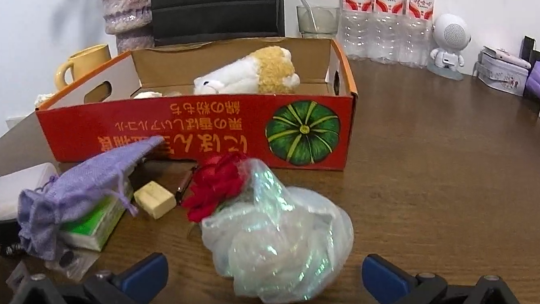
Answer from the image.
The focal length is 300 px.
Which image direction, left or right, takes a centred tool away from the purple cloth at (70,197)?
right

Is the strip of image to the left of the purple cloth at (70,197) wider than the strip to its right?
no

